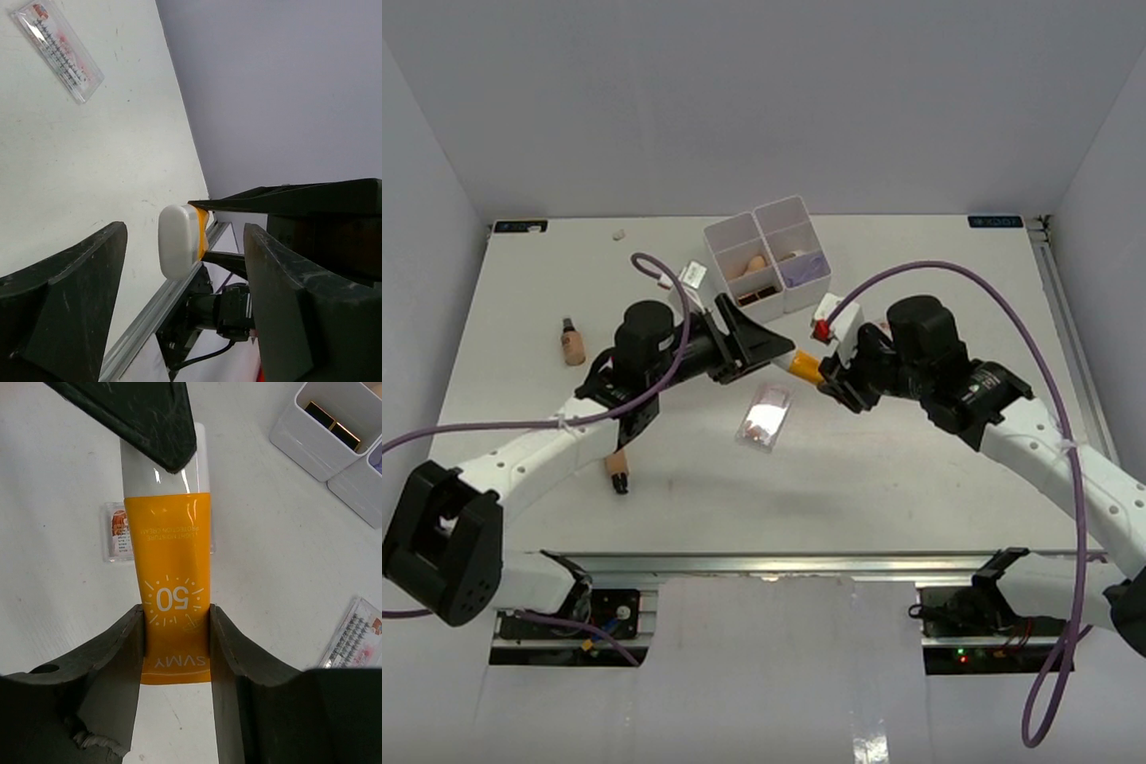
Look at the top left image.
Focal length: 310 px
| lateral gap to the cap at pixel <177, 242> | 0.5 centimeters to the left |
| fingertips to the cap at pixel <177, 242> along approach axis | 1.1 centimeters |
